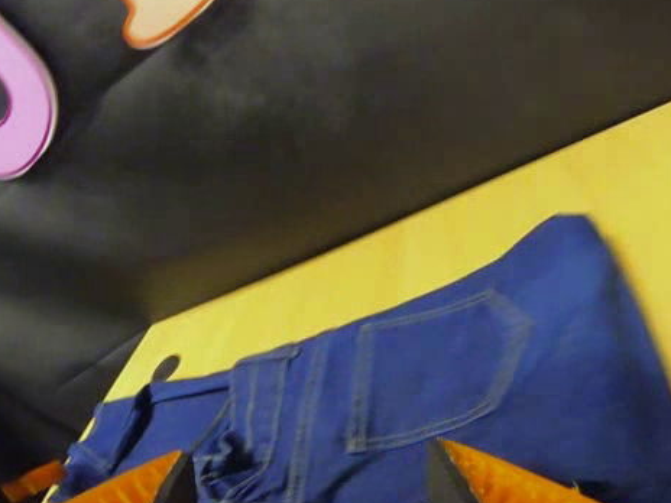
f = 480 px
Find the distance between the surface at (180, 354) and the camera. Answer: Around 604 mm.
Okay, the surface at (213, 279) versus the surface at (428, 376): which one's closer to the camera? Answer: The surface at (428, 376).
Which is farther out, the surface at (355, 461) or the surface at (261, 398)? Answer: The surface at (261, 398).
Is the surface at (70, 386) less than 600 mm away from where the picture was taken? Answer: No.
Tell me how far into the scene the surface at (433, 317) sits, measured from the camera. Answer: Around 321 mm.
